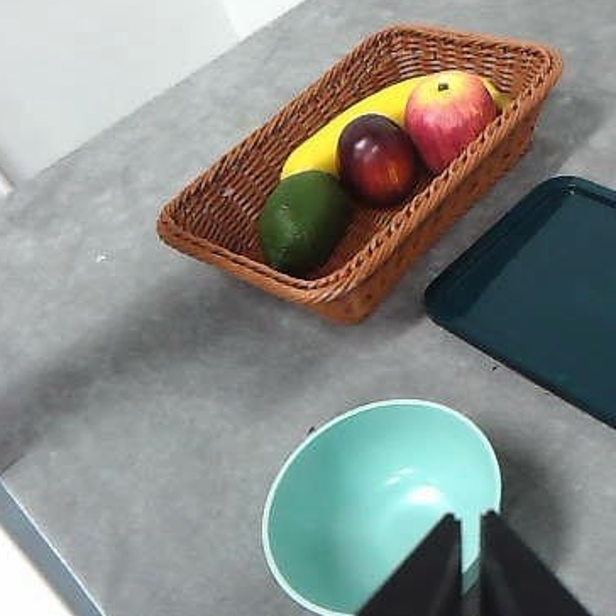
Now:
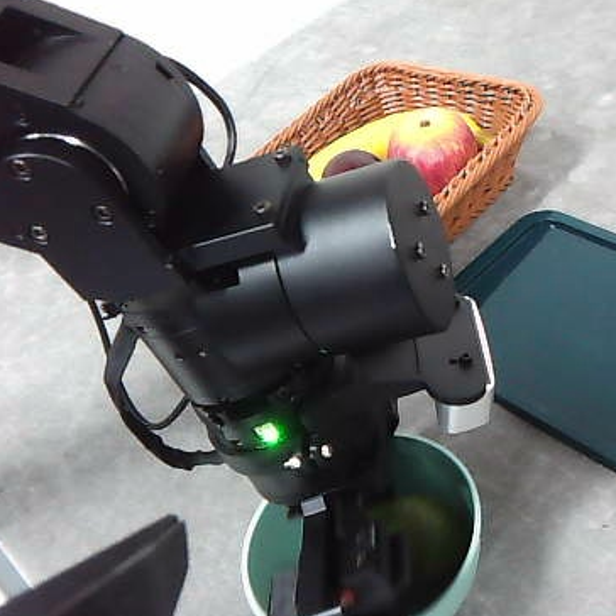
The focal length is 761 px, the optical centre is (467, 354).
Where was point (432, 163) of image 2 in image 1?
[450, 127]
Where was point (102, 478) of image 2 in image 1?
[122, 443]
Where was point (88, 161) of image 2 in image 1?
moved
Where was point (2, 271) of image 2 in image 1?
[20, 239]
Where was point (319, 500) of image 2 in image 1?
moved
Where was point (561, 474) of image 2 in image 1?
[579, 442]
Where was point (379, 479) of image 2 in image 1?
moved
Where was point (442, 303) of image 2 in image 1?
moved
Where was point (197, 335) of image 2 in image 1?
moved
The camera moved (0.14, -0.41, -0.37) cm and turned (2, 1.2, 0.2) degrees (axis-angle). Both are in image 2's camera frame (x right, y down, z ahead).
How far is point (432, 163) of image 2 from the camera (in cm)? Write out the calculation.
Same point in image 1: (450, 127)
Lens distortion: small
With the camera's turn undone = (450, 127) rotated by (-2, -1.2, -0.2) degrees = (434, 156)
Disparity in y = 156 − 163 = -7 px, too small to triangulate
Depth by eye ≈ 55.7 cm
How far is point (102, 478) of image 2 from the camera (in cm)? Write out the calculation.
Same point in image 1: (122, 443)
Lens distortion: small
With the camera's turn undone = (122, 443) rotated by (-2, -1.2, -0.2) degrees = (101, 472)
Disparity in y = 472 − 478 = -6 px, too small to triangulate
Depth by eye ≈ 50.4 cm
